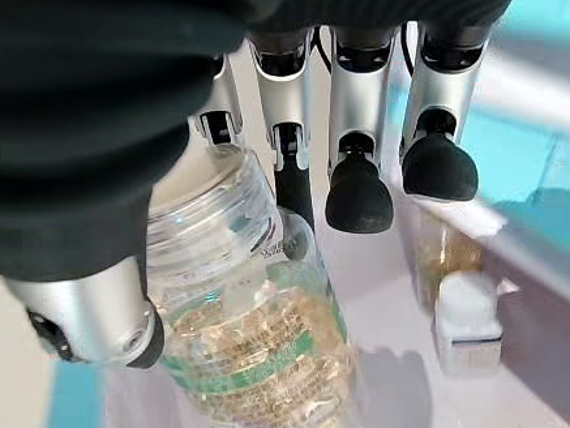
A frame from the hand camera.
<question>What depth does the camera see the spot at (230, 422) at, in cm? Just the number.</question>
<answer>8.9</answer>
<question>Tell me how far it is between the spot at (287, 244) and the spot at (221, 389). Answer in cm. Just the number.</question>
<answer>3.4</answer>
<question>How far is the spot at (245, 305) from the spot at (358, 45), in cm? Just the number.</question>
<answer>6.3</answer>
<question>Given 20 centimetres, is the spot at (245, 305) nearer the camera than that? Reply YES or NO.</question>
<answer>YES</answer>
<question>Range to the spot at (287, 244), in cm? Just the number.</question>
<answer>8.7</answer>
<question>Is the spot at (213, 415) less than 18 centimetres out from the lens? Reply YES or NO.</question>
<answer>YES</answer>
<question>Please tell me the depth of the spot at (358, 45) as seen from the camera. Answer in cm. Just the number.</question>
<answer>9.3</answer>
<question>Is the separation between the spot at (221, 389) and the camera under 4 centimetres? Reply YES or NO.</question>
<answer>NO</answer>
